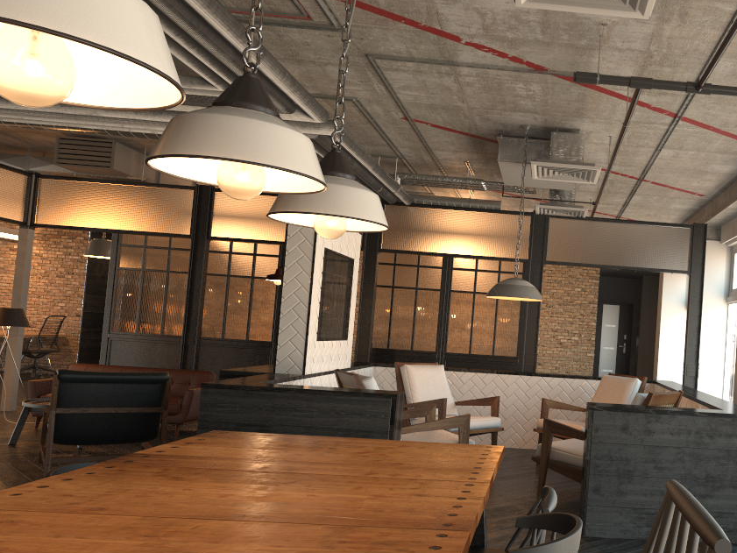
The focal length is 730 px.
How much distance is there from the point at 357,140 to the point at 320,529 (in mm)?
6462

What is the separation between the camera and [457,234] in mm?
8917

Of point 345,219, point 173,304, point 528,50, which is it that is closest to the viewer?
point 345,219

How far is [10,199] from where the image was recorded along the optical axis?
9796 mm

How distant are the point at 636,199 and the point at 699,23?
17.5ft

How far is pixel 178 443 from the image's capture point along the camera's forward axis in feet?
9.37

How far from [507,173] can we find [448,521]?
19.6 ft

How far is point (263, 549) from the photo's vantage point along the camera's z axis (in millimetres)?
1565

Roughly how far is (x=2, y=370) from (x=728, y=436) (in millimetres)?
13979

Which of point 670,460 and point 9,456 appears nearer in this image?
point 670,460

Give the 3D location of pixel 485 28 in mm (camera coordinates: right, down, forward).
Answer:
(699, -1520, 4529)

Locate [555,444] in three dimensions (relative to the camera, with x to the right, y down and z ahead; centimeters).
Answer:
(134, 125, 524)

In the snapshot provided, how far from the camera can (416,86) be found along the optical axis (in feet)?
19.2

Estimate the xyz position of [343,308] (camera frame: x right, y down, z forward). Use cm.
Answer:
(-20, 29, 698)

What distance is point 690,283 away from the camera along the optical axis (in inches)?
322

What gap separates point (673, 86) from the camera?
4.00 metres

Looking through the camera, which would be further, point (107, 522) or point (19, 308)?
point (19, 308)

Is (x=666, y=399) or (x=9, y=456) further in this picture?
(x=9, y=456)

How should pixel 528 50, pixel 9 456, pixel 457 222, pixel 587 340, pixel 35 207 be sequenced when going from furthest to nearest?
pixel 587 340, pixel 35 207, pixel 457 222, pixel 9 456, pixel 528 50

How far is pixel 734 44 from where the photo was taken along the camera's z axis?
13.3ft

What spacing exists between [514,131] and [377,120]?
49.2 inches

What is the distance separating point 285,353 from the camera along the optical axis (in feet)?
20.0

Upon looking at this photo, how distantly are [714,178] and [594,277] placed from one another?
587 cm
